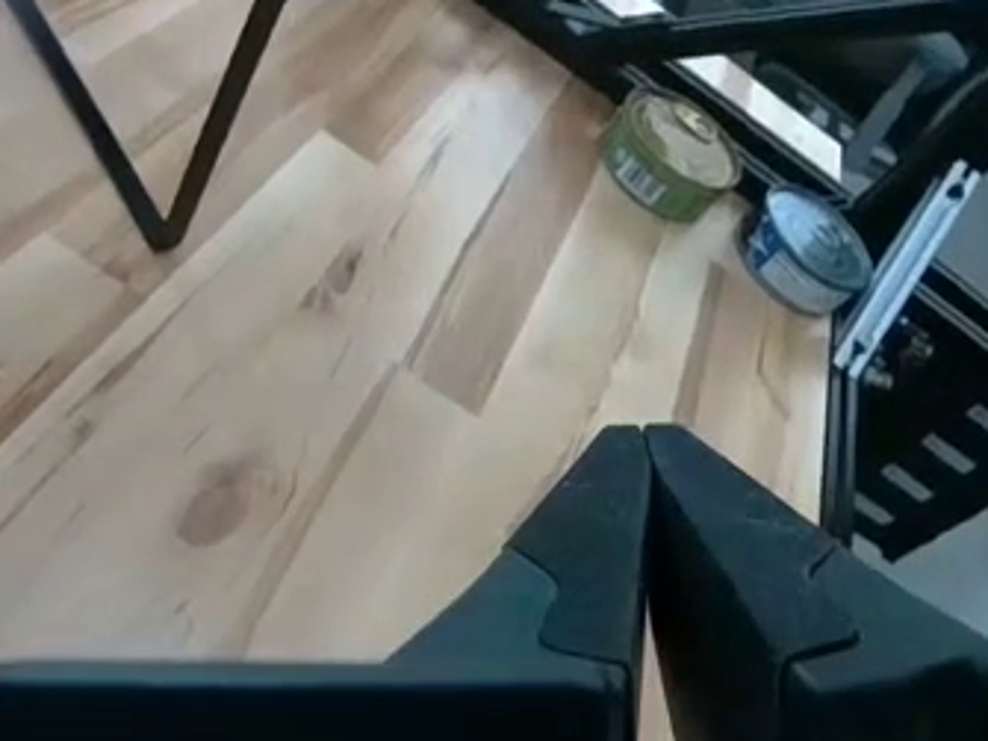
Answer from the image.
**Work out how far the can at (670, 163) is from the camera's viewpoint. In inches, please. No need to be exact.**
23 in

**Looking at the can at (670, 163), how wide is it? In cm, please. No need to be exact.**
8 cm

